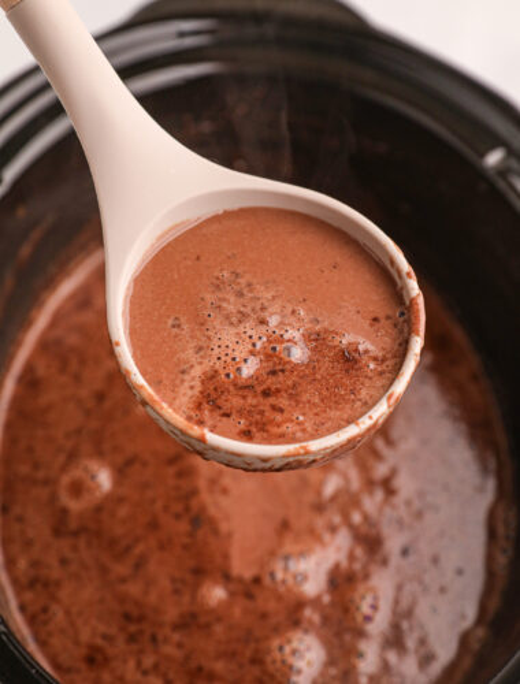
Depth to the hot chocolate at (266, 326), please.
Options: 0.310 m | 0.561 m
0.310 m
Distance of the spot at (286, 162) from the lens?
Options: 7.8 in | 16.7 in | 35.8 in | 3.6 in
16.7 in
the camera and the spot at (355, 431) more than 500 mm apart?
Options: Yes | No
No
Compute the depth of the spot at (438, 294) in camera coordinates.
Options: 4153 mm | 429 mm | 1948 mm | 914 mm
429 mm
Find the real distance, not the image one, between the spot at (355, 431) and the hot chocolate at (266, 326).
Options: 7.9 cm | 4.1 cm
4.1 cm
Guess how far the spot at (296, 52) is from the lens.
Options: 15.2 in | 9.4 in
15.2 in
